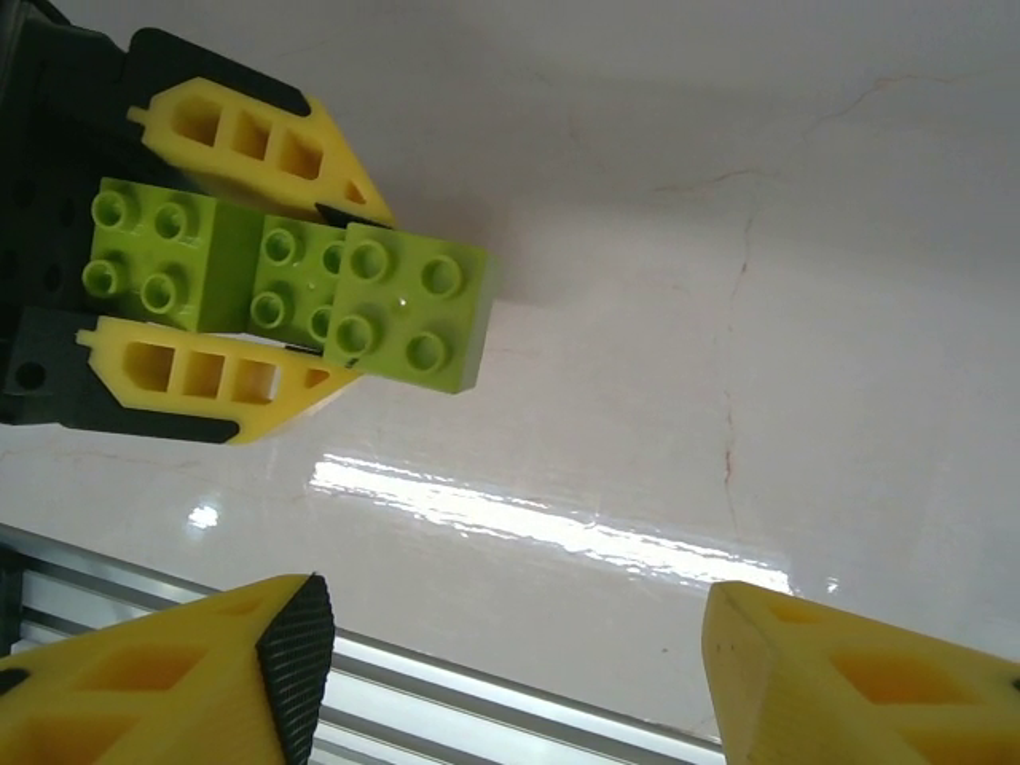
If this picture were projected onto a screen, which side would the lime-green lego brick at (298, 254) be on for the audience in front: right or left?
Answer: Left
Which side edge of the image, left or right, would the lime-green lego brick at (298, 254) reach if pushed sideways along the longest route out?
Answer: Right
